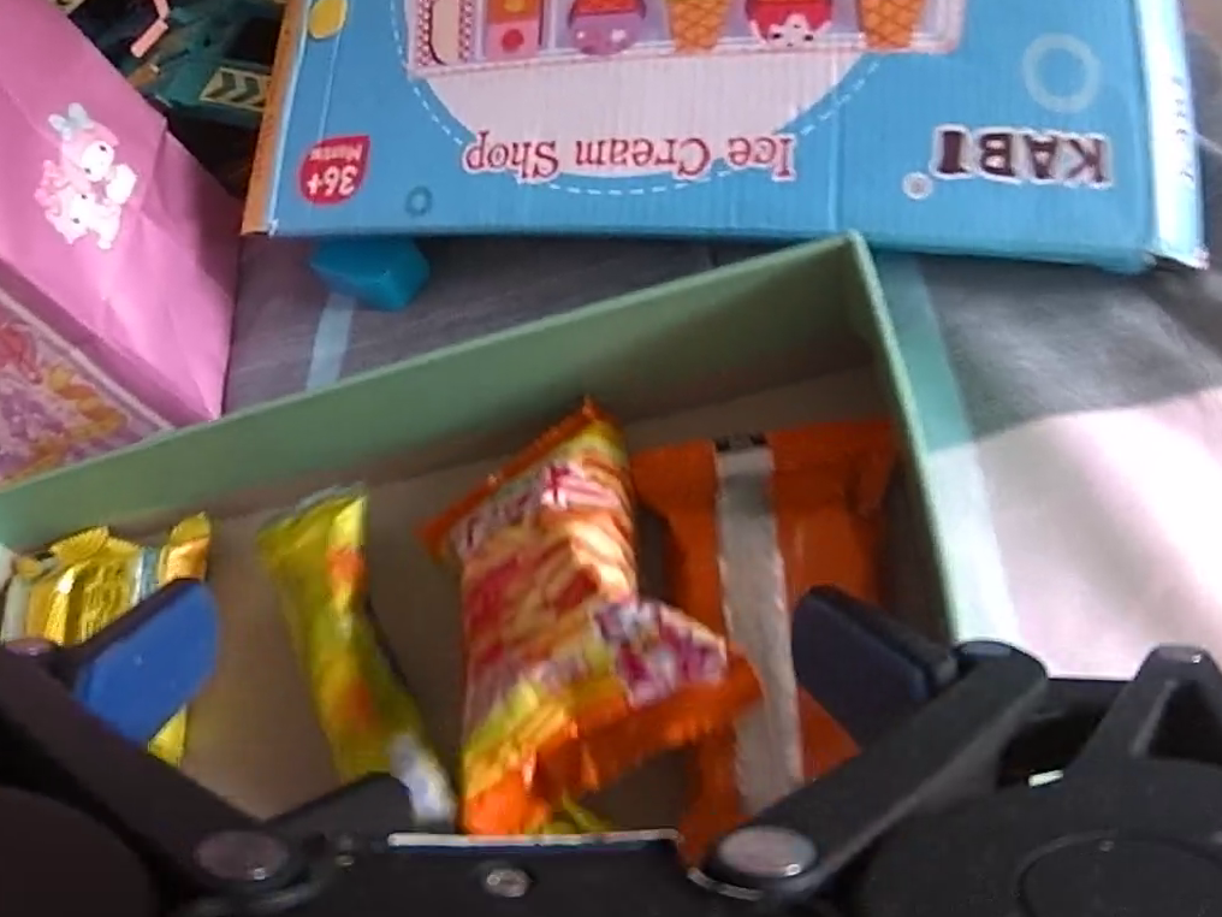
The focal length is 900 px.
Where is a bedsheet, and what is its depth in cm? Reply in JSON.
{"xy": [1158, 459], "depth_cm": 18.3}
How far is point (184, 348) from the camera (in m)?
0.354
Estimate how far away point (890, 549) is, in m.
0.193
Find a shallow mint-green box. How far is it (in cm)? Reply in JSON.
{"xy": [777, 339], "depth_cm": 22.5}
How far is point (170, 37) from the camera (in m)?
0.444
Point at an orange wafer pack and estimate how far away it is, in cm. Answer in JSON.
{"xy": [589, 676], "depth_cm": 17.4}
